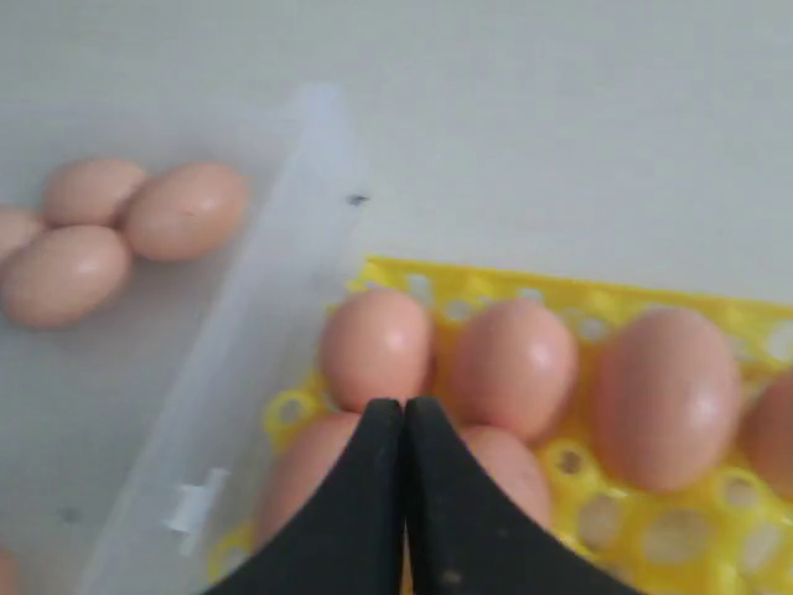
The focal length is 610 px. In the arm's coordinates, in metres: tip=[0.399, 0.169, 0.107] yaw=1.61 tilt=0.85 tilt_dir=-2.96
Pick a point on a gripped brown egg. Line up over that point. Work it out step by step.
Gripped brown egg: at (376, 343)
Spot straight below the gripper: (445, 518)
Offset right in the picture ≈ -0.016 m
Offset up in the picture ≈ 0.046 m
Picture right, in the arm's axes = (cos(yaw), sin(yaw)) = (cos(1.61), sin(1.61)) = (-0.039, 0.999)
Picture up, in the arm's axes = (-sin(yaw), cos(yaw)) = (-0.999, -0.039)
Move = offset right × picture right + offset up × picture up = -0.016 × (-0.039, 0.999) + 0.046 × (-0.999, -0.039) = (-0.045, -0.018) m
Target = tip + move = (0.399, 0.169) + (-0.045, -0.018) = (0.354, 0.151) m
Length of the move = √((-0.045)² + (-0.018)²) = 0.048 m
Lined up to begin with (within 0.02 m)? 0.048 ≥ 0.02, so no
